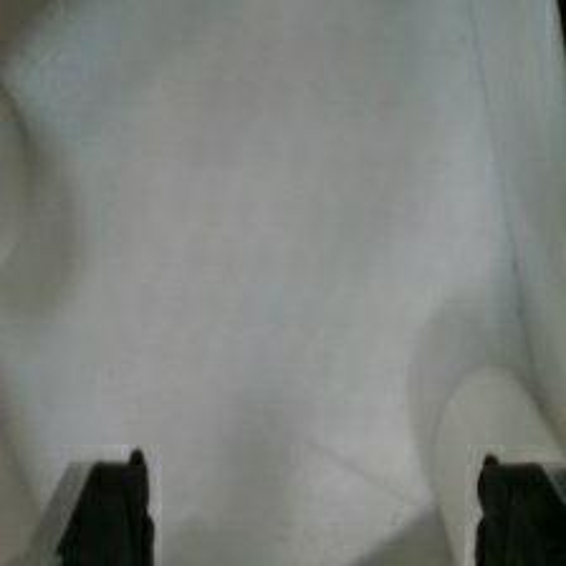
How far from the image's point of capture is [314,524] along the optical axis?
138 mm

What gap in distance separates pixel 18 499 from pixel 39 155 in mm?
62

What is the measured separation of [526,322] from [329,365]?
66mm

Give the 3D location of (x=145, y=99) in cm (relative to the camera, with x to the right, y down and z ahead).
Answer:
(-4.0, -2.8, 11.2)

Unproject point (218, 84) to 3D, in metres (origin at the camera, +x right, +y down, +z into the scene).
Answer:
(-0.019, -0.031, 0.113)

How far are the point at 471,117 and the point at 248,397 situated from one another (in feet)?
0.277

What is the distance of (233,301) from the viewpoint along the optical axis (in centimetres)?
12.3

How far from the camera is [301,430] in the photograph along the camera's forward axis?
0.132 m

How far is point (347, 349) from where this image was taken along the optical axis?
12.9cm

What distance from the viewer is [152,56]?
0.364 feet

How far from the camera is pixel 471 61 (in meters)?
0.119

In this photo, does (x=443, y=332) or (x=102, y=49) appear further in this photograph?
(x=443, y=332)

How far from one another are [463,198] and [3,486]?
15.2 centimetres

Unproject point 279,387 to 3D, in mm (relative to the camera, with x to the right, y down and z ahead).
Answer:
(-3, 20, 129)

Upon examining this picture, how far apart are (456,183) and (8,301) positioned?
0.446ft

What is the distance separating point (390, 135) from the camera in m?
0.120

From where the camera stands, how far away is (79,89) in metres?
0.111

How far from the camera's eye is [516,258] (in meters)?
0.130
